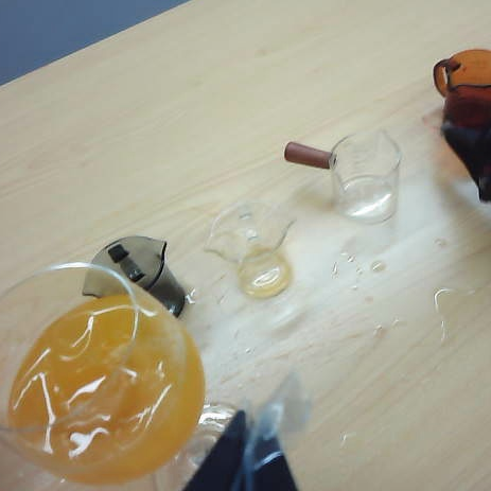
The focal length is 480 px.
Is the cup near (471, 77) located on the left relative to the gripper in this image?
no
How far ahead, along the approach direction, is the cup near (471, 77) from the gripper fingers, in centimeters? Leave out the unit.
40.7
